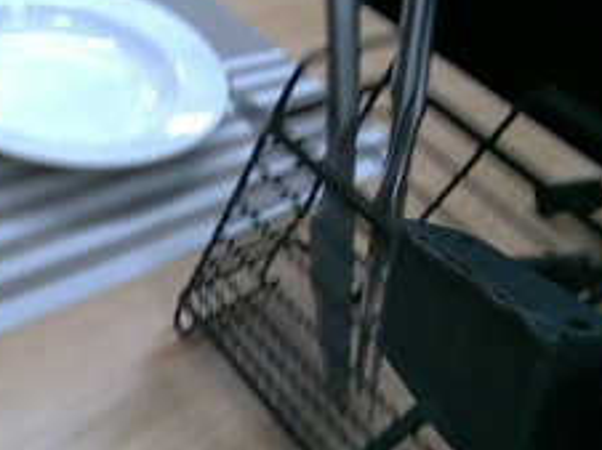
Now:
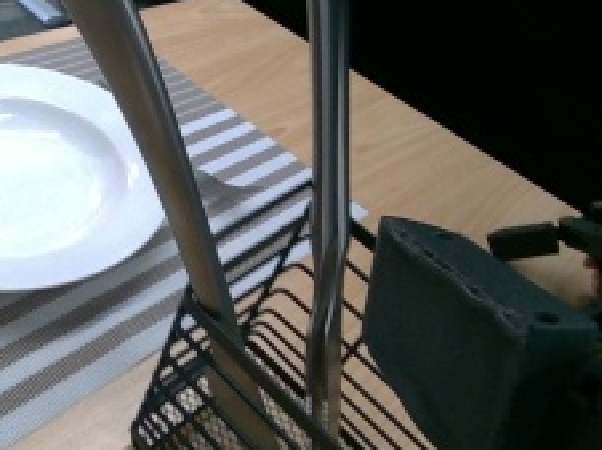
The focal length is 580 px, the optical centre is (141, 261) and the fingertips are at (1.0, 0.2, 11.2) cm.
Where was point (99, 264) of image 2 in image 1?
[151, 156]
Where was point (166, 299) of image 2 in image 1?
[212, 204]
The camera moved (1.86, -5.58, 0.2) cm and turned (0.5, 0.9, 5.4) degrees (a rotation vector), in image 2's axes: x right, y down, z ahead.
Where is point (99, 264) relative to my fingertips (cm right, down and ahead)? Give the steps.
In image 1: (151, 156)
Lens distortion: small
Without the rotation = (151, 156) rotated by (-0.5, -0.9, -5.4) degrees = (132, 161)
Disparity in y = 161 - 264 = -103 px
Pixels from centre = 161 - 261 = -100 px
Depth = (focal length × move down - pixels from centre × move ahead) / disparity = (580 × (-5.58) - (-100) × 0.2) / (-103) = (-3236.4 - (-20)) / (-103) = -3216.4 / (-103) = 31.2 cm
Right of the camera = (x - centre x) × depth / focal length = (99 - 141) × 31.2 / 580 = -2.3 cm
Down from the camera = (y - centre y) × depth / focal length = (264 - 261) × 31.2 / 580 = 0.2 cm
Offset = (right, down, depth) - fingertips = (-2.3, 0.2, 31.2) - (1.0, 0.2, 11.2) = (-3.3, 0.0, 20.0) cm
Is that point where the fingertips would close? no
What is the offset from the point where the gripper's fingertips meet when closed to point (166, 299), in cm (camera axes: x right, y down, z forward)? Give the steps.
In image 1: (212, 204)
Lens distortion: small
Without the rotation = (212, 204) rotated by (-0.5, -0.9, -5.4) degrees = (197, 203)
Disparity in y = 203 - 299 = -96 px
Pixels from centre = 203 - 261 = -58 px
Depth = (focal length × move down - pixels from centre × move ahead) / disparity = (580 × (-5.58) - (-58) × 0.2) / (-96) = (-3236.4 - (-11.6)) / (-96) = -3224.8 / (-96) = 33.6 cm
Right of the camera = (x - centre x) × depth / focal length = (166 - 141) × 33.6 / 580 = 1.4 cm
Down from the camera = (y - centre y) × depth / focal length = (299 - 261) × 33.6 / 580 = 2.2 cm
Offset = (right, down, depth) - fingertips = (1.4, 2.2, 33.6) - (1.0, 0.2, 11.2) = (0.4, 2.0, 22.4) cm
Is that point where the fingertips would close? no
